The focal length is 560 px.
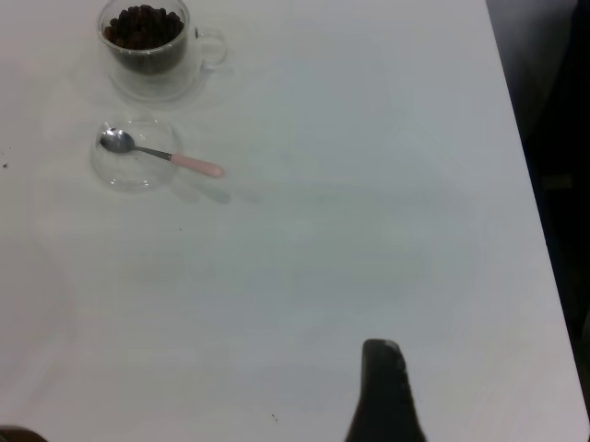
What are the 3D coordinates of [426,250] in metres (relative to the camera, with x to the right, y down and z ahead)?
(0.123, 0.022, 0.508)

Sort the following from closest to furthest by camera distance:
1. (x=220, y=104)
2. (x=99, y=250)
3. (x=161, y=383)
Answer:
(x=161, y=383)
(x=99, y=250)
(x=220, y=104)

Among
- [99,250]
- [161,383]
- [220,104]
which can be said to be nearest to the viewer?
[161,383]

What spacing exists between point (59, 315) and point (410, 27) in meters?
0.474

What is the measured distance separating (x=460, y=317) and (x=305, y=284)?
0.134 m

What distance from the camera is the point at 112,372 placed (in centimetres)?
44.7

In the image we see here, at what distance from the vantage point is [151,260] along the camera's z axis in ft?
1.615

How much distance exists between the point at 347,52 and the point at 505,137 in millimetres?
191

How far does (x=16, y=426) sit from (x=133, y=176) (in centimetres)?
23.2

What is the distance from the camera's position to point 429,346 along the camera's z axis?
0.467m

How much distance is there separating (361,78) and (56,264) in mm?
355

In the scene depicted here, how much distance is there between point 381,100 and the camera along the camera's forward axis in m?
0.587

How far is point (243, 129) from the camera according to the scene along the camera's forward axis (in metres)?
0.562

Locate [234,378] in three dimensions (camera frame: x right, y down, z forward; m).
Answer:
(-0.044, 0.122, 0.448)

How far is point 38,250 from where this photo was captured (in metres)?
0.491

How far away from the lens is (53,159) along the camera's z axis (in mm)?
532

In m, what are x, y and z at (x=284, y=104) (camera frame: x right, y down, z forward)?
(-0.006, -0.126, 0.580)

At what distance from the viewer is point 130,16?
0.544 m

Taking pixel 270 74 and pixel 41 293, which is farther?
pixel 270 74

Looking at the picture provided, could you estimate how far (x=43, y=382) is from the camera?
0.441 m

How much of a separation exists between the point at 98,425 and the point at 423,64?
1.554ft

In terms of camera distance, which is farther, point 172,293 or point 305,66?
point 305,66
